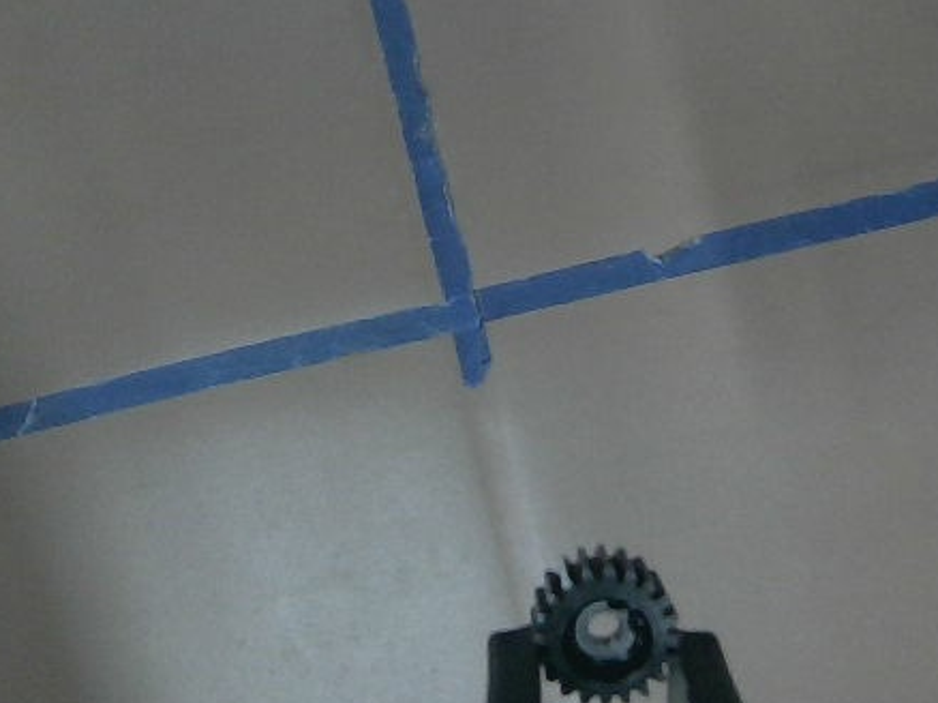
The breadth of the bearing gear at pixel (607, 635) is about 2cm.
